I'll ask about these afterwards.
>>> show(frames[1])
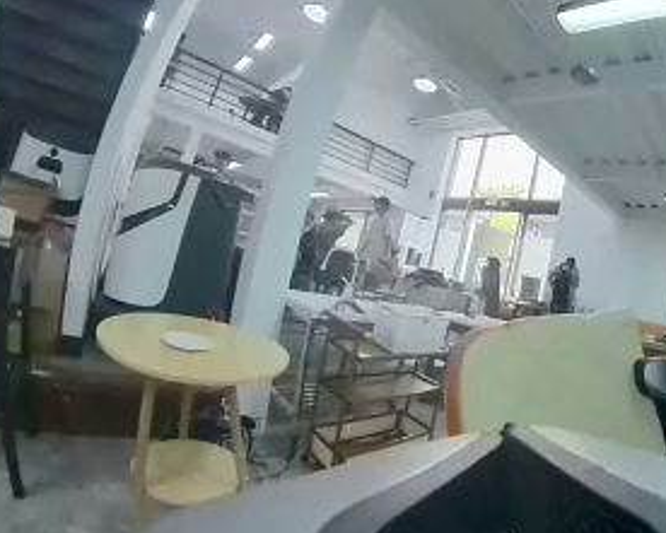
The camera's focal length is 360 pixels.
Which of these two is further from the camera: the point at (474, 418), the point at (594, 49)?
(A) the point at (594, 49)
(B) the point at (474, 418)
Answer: A
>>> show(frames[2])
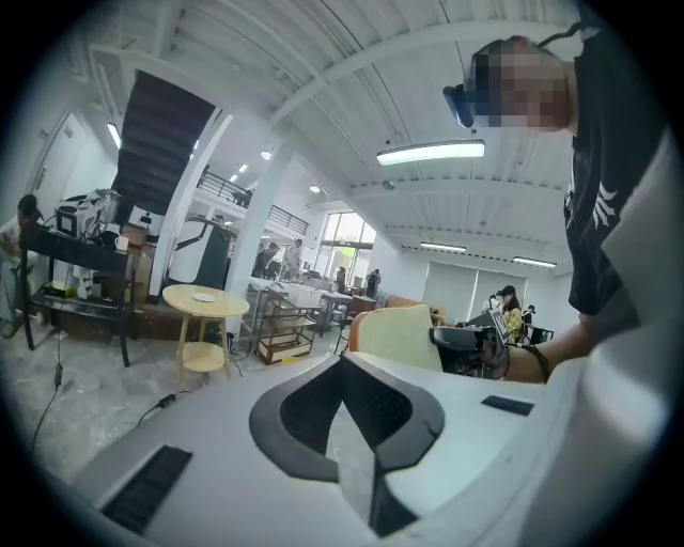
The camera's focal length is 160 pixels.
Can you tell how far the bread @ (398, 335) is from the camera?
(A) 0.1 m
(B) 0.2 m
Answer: B
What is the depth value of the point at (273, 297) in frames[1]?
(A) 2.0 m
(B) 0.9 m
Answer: A
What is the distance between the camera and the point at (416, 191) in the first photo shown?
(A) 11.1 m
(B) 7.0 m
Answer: B
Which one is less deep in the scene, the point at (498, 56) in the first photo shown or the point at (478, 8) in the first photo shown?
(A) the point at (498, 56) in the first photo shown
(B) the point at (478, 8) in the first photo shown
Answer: B
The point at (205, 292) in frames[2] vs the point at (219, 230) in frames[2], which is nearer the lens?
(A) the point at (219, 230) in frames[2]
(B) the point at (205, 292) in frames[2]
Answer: B
